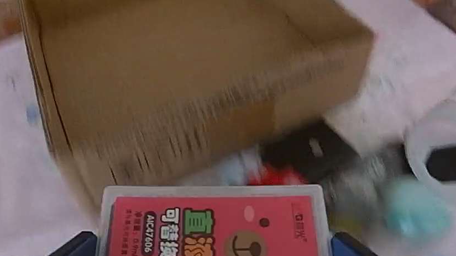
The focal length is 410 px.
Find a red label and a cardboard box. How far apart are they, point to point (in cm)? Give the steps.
Red label: pixel (178, 254), depth: about 13.8 cm
Cardboard box: pixel (175, 54), depth: about 37.8 cm
Offset across the image: about 12.2 cm
Depth offset = 37.8 - 13.8 = 24.0 cm
Straight-line distance = sqrt(offset across the image^2 + depth offset^2) = sqrt(12.2^2 + 24.0^2) = 26.9 cm
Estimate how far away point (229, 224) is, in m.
0.145
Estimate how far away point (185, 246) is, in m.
0.140
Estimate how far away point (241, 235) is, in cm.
14.2
